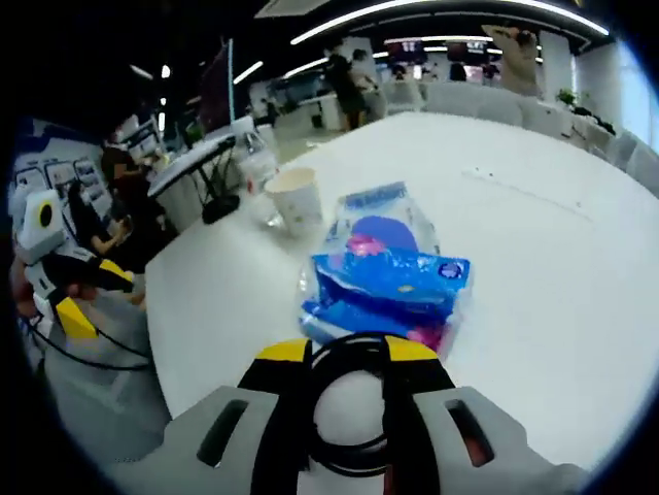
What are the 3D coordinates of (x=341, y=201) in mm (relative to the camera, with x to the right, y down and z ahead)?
(2, -58, 309)

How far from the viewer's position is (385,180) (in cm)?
37.7

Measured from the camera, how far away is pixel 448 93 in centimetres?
75.0

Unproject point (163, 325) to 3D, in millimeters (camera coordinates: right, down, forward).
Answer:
(-260, 123, 226)

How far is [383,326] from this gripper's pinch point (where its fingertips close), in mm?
39

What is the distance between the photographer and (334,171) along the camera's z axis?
460mm

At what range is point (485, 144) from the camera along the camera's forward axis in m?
0.444

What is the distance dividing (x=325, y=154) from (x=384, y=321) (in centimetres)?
51.3

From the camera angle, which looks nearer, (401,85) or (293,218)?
(293,218)

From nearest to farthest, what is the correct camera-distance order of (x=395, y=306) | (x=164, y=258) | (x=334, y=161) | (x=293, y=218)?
1. (x=395, y=306)
2. (x=293, y=218)
3. (x=164, y=258)
4. (x=334, y=161)

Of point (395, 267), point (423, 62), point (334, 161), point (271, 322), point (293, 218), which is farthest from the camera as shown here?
point (423, 62)

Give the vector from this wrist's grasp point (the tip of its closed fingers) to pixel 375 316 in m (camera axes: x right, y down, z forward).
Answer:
(0.017, 0.003, 0.038)

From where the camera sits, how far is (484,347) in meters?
0.136

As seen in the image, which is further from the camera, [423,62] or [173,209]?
[423,62]

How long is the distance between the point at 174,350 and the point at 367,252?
0.270m

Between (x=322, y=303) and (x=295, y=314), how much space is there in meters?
0.043

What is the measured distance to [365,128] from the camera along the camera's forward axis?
28.92 inches

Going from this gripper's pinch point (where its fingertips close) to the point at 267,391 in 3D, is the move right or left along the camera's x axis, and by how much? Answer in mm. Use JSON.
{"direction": "left", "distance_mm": 36}

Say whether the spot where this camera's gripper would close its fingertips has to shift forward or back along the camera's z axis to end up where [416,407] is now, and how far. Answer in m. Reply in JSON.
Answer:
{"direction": "back", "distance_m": 0.082}

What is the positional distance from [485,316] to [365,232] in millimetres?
163

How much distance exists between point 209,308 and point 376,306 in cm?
21.2

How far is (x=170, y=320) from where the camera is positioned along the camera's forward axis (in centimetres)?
23.1

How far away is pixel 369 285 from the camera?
17.2 centimetres

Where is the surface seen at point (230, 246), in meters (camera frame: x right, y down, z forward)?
(-0.182, 0.008, 0.331)

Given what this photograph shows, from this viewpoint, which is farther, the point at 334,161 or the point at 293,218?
the point at 334,161

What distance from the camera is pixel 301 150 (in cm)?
335.6

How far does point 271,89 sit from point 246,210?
4854 mm
